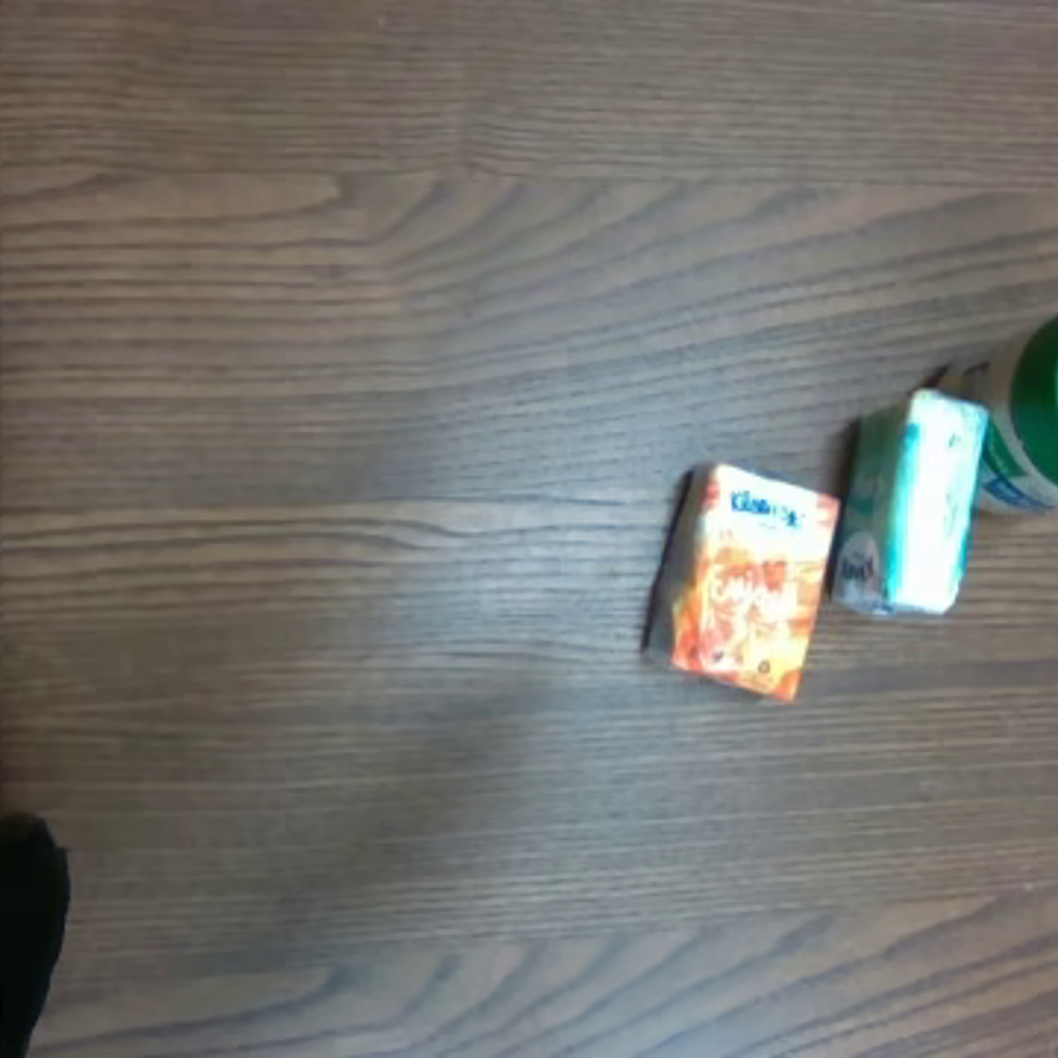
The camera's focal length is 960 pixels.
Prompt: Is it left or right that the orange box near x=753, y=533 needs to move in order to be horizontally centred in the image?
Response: Left

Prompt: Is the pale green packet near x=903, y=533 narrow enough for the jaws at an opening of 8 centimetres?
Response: Yes

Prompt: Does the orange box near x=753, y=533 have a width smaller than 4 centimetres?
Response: No

